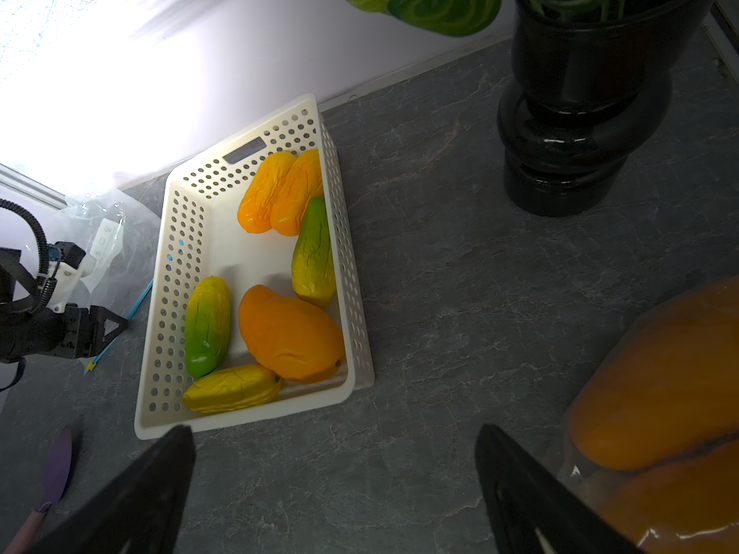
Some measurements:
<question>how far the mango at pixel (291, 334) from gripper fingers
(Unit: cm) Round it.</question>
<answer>21 centimeters</answer>
